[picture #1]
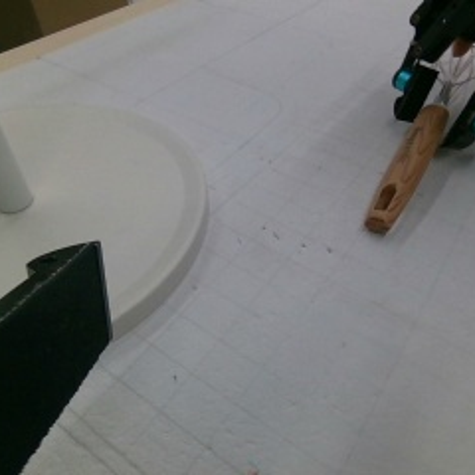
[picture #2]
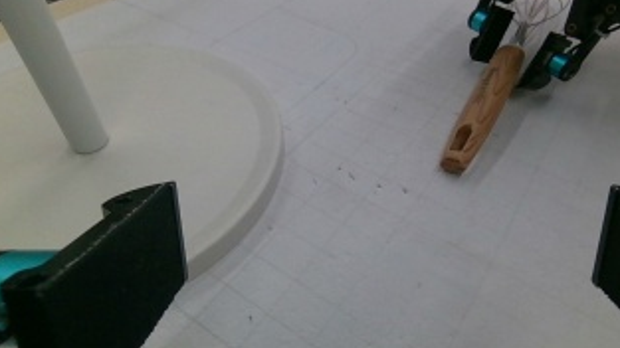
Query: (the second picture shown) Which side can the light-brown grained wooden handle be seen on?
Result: Right
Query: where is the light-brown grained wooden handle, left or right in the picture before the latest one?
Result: Right
